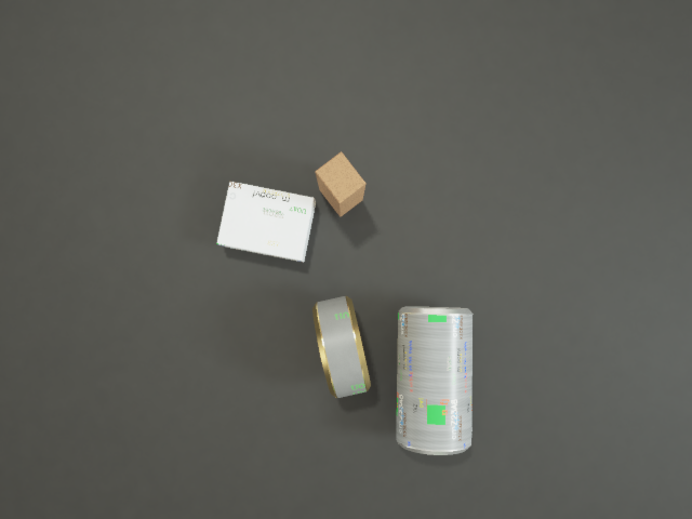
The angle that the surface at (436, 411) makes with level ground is 5°.
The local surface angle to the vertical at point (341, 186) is 90°.
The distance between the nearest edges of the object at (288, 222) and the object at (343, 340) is 40 mm.
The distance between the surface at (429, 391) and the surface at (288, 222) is 194 mm.
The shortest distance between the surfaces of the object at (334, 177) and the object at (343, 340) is 75 mm.
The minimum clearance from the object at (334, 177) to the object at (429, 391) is 102 mm.
